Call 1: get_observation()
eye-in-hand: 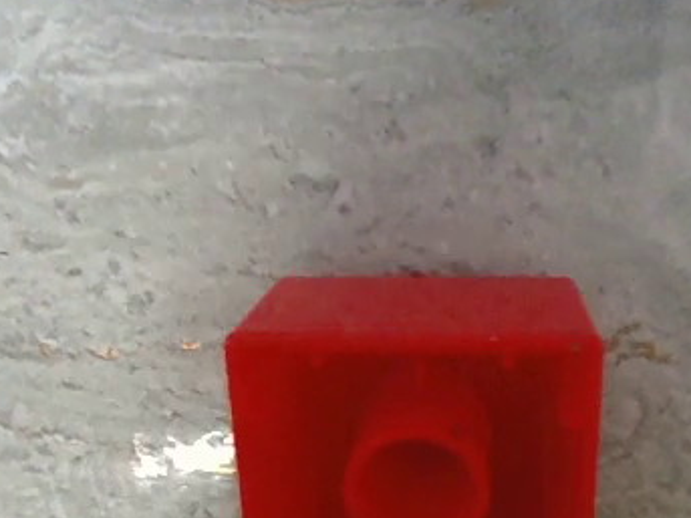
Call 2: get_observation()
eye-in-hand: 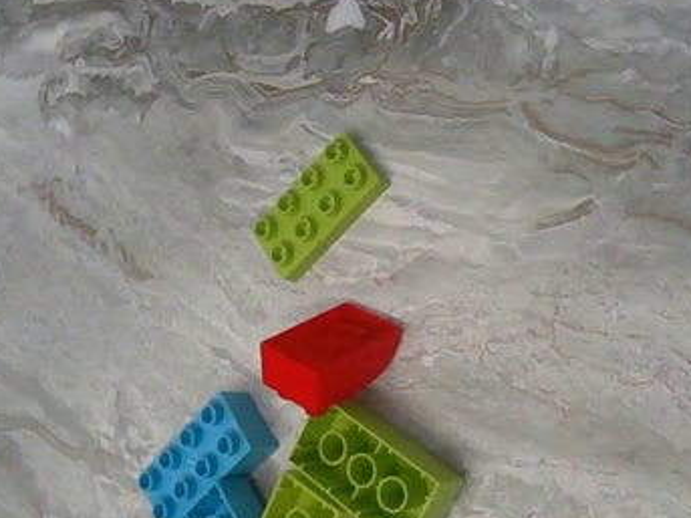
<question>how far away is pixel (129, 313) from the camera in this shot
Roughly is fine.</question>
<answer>419 mm.</answer>
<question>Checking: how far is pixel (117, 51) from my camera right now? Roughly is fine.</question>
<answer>460 mm.</answer>
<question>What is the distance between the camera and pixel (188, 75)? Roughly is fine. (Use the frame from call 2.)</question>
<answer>423 mm.</answer>
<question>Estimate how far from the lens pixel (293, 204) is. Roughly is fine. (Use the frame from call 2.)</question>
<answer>349 mm.</answer>
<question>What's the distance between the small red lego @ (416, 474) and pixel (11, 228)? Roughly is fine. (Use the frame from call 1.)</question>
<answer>59 mm.</answer>
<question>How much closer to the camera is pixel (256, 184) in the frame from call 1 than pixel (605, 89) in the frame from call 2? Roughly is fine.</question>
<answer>199 mm.</answer>
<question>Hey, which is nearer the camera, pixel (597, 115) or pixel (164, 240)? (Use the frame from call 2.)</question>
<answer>Pixel (597, 115).</answer>
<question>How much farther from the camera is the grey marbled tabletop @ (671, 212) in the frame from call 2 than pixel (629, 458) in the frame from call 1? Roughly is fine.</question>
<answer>179 mm.</answer>
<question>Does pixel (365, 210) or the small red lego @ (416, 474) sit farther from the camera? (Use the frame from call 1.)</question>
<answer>Pixel (365, 210).</answer>
